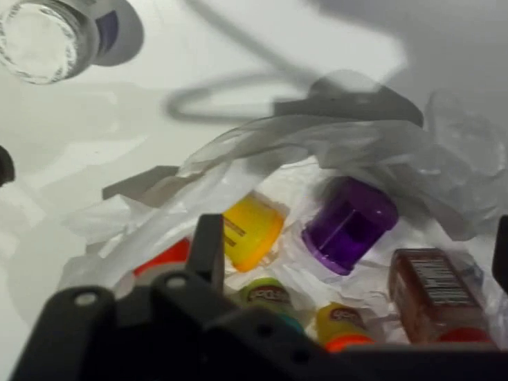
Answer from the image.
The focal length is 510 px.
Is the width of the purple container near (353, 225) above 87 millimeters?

nope

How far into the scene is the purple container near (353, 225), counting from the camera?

approx. 0.348 meters

